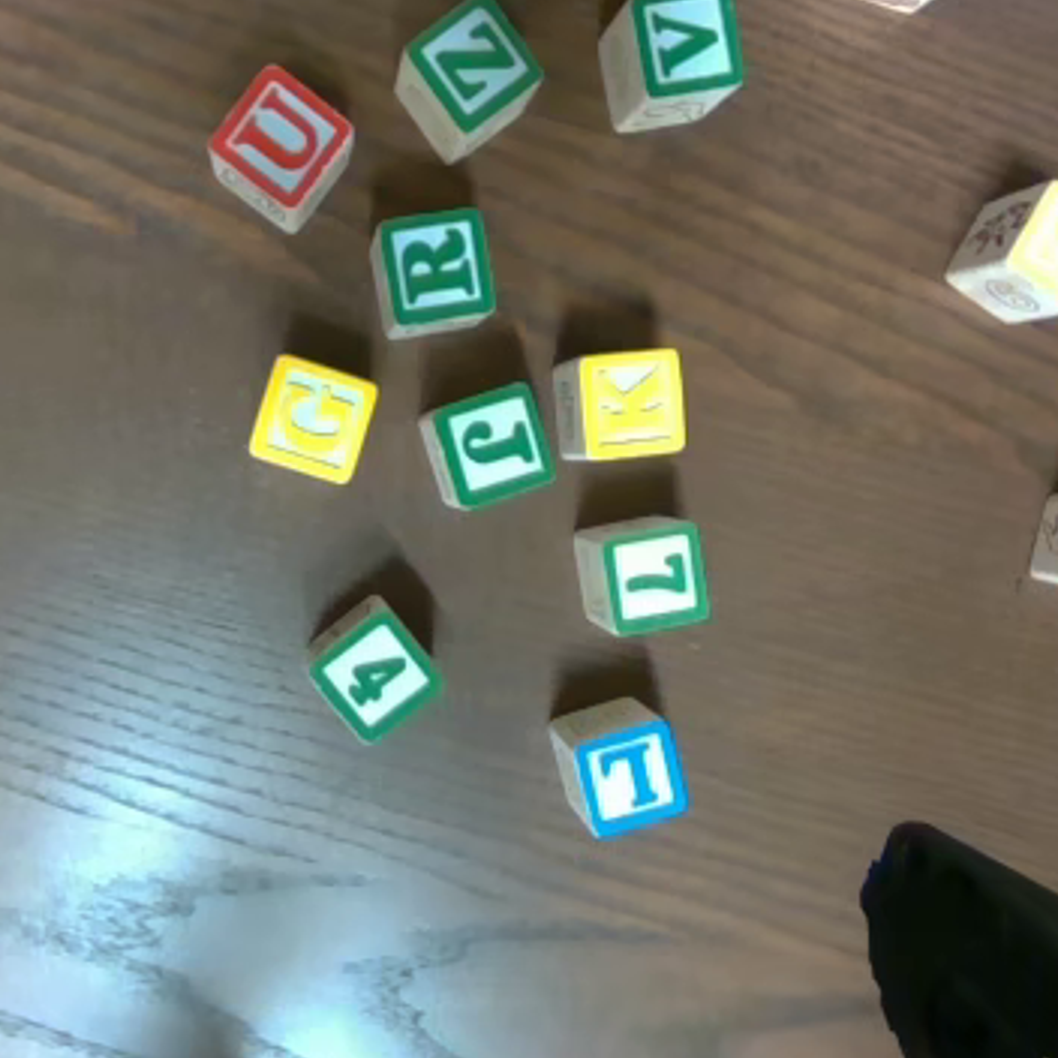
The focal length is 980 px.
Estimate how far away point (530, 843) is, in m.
0.324
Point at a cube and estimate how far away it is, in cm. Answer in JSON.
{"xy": [617, 761], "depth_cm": 29.2}
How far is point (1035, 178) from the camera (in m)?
0.322
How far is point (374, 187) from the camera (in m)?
0.302
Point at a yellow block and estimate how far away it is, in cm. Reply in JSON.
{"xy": [317, 401], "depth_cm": 27.6}
